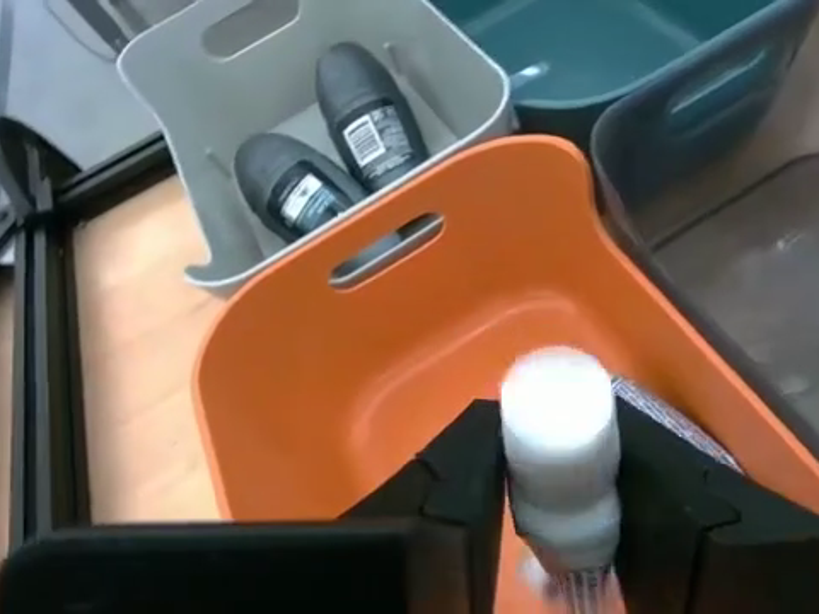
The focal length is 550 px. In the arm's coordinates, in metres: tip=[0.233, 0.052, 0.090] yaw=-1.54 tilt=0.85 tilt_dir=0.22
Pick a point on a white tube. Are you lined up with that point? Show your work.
White tube: at (558, 425)
Where the gripper would land, going straight down: (543, 408)
Offset right in the picture ~ 0.006 m
Offset up in the picture ~ -0.012 m
Picture right, in the arm's axes = (cos(yaw), sin(yaw)) = (cos(-1.54), sin(-1.54)) = (0.031, -1.000)
Picture up, in the arm's axes = (-sin(yaw), cos(yaw)) = (1.000, 0.031)
Move = offset right * picture right + offset up * picture up = 0.006 * (0.031, -1.000) + (-0.012) * (1.000, 0.031) = (-0.012, -0.006) m
New position = tip + move = (0.233, 0.052) + (-0.012, -0.006) = (0.221, 0.046) m
Length of the move = sqrt((-0.012)**2 + (-0.006)**2) = 0.013 m
Lined up (within 0.02 m)? 0.013 < 0.02, so yes
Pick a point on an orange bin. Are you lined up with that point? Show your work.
Orange bin: at (352, 393)
Where the gripper would land, going straight down: (543, 408)
Offset right in the picture ~ -0.089 m
Offset up in the picture ~ 0.041 m
Picture right, in the arm's axes = (cos(yaw), sin(yaw)) = (cos(-1.54), sin(-1.54)) = (0.031, -1.000)
Picture up, in the arm's axes = (-sin(yaw), cos(yaw)) = (1.000, 0.031)
Move = offset right * picture right + offset up * picture up = -0.089 * (0.031, -1.000) + 0.041 * (1.000, 0.031) = (0.038, 0.090) m
New position = tip + move = (0.233, 0.052) + (0.038, 0.090) = (0.271, 0.142) m
Length of the move = sqrt(0.038**2 + 0.090**2) = 0.098 m
Lined up (within 0.02 m)? 0.098 >= 0.02, so no
